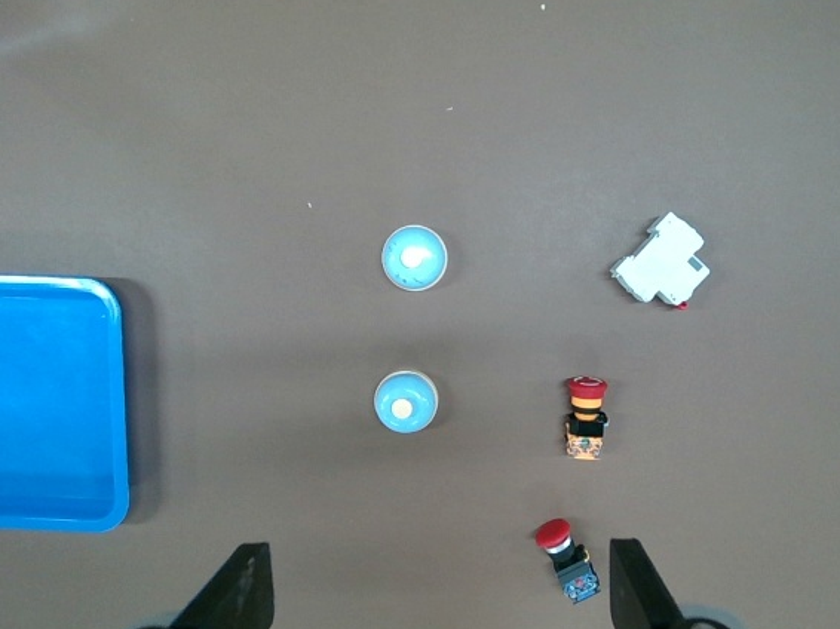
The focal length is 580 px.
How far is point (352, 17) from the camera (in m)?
0.549
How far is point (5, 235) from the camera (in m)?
0.589
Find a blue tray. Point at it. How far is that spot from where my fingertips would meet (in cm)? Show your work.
Where the fingertips would meet: at (440, 551), depth ≈ 16.4 cm
Blue tray: at (64, 454), depth ≈ 61.2 cm
Forward = object depth − fingertip depth = 61.2 − 16.4 = 44.8 cm
Right of the fingertips ≈ -43.5 cm
Down from the fingertips ≈ 6.2 cm
Distance = √(forward² + right² + down²) = √(44.8² + (-43.5)² + 6.2²) = 62.8 cm
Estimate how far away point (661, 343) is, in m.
0.572
